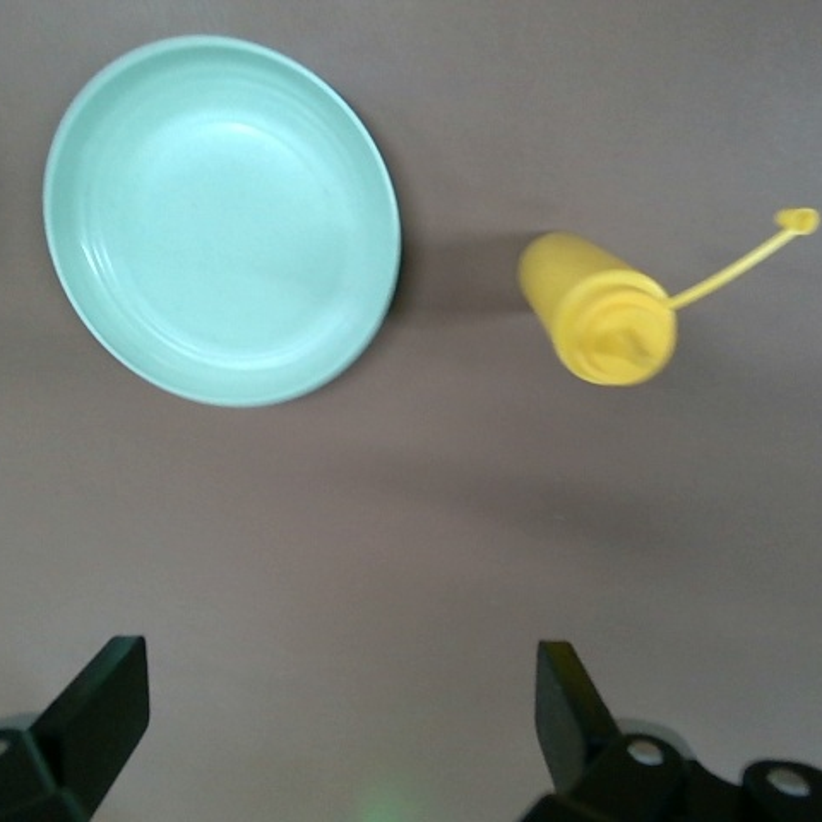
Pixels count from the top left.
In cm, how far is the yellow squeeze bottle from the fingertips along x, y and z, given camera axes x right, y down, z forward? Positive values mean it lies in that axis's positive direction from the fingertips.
(9.3, -9.7, 9.1)
